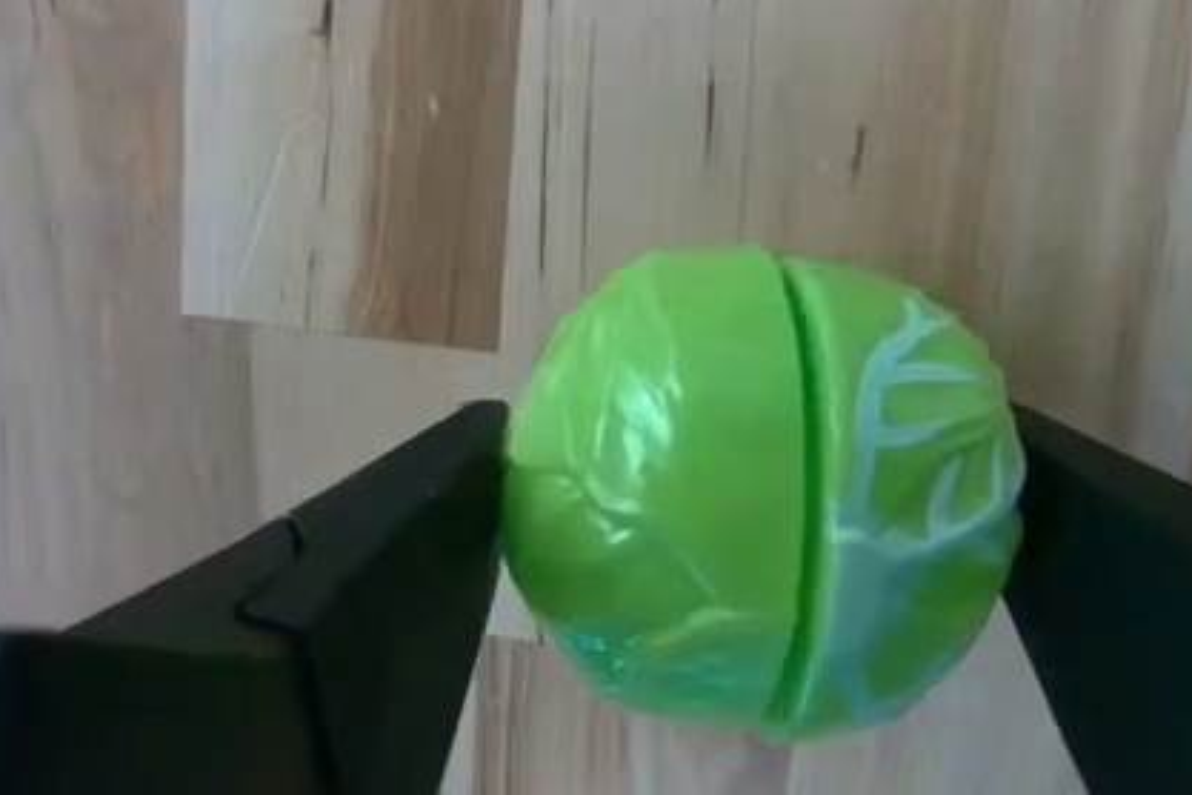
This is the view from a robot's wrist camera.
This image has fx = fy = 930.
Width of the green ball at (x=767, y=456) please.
Somewhere near 5cm.

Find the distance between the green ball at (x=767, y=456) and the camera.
That's 8cm.

